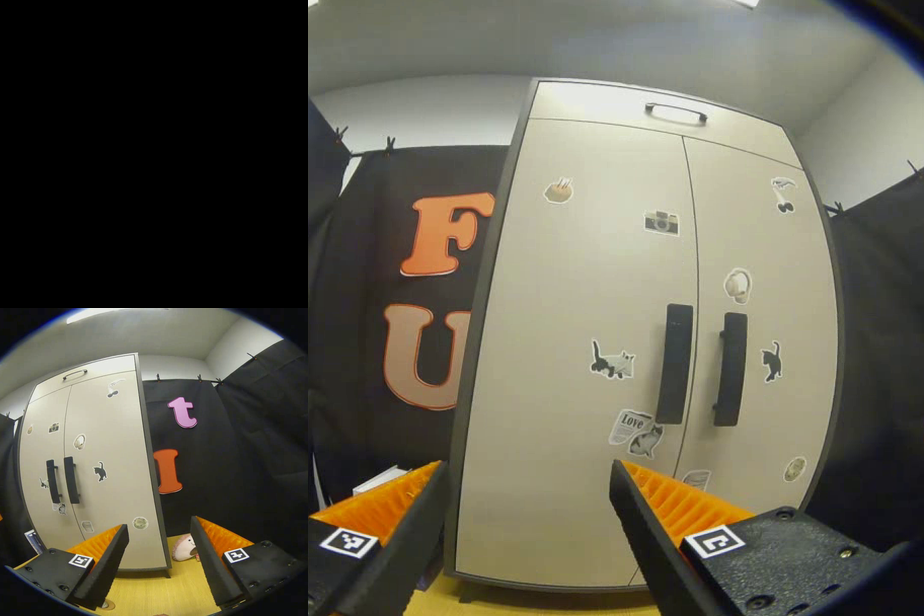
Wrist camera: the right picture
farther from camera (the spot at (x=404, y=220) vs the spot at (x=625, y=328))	spot at (x=404, y=220)
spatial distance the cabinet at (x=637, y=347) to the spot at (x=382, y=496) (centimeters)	31.6
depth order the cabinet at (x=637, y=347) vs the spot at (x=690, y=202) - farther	spot at (x=690, y=202)
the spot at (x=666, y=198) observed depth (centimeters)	42.8
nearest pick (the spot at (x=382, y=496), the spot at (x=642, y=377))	spot at (x=382, y=496)
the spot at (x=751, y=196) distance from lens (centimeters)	45.6
